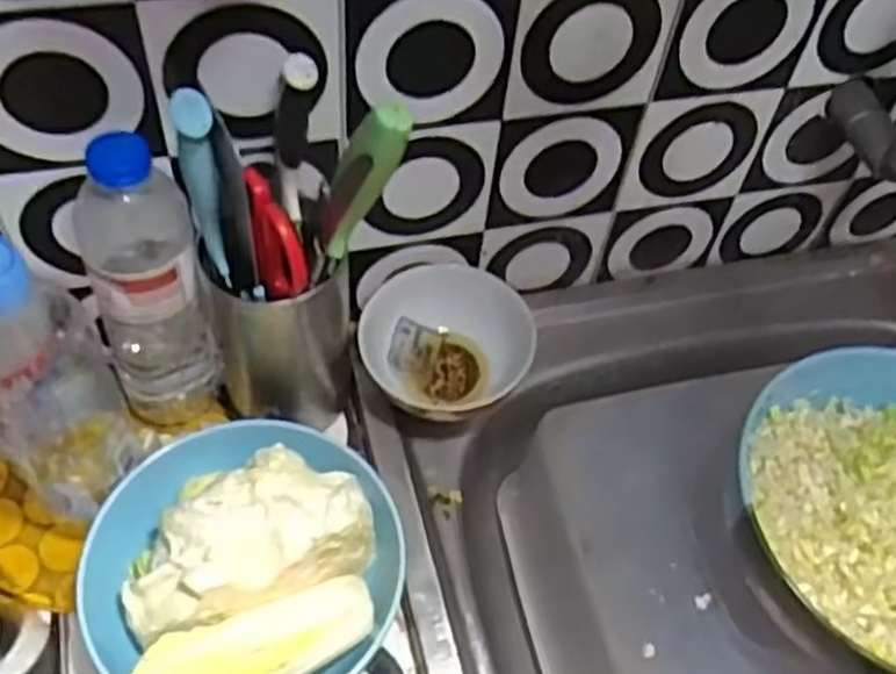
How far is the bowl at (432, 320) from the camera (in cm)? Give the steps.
Edges: (356, 339), (537, 339)
Physical size ≈ 12.6 cm
Size in pixels = 537 − 356 = 181 px
Focal length ≈ 890 px
Depth = focal length × physical size ÷ size in pixels = 890 × 12.6 ÷ 181 = 62.0 cm
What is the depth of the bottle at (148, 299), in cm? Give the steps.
Edges: (108, 131), (182, 427)
Physical size ≈ 18.2 cm
Size in pixels = √((182 − 108)² + (427 − 131)²) = 305 px
Depth = focal length × physical size ÷ size in pixels = 890 × 18.2 ÷ 305 = 53.1 cm
